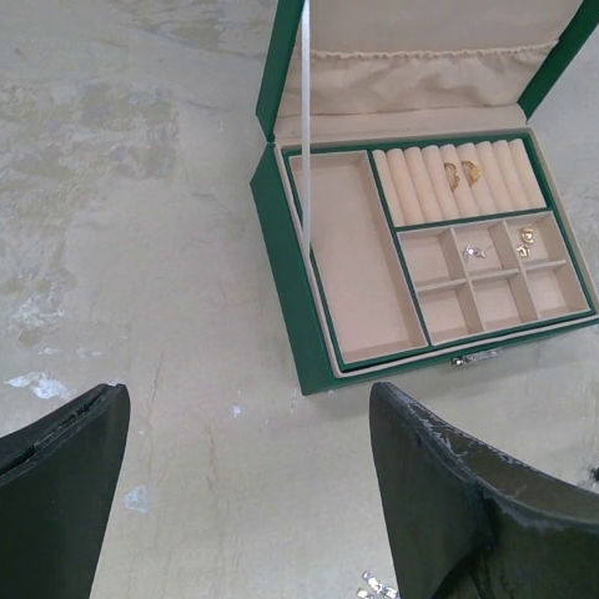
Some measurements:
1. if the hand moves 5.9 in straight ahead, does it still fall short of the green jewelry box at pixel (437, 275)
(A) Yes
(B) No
A
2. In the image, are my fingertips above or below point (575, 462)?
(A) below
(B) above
B
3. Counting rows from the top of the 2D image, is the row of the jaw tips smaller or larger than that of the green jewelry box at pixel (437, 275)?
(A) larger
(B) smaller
A
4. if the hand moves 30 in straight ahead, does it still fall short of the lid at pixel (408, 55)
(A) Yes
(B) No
B
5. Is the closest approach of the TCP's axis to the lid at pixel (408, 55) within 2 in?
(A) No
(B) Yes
A
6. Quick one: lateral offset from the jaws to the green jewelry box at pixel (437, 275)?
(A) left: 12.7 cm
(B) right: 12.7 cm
B
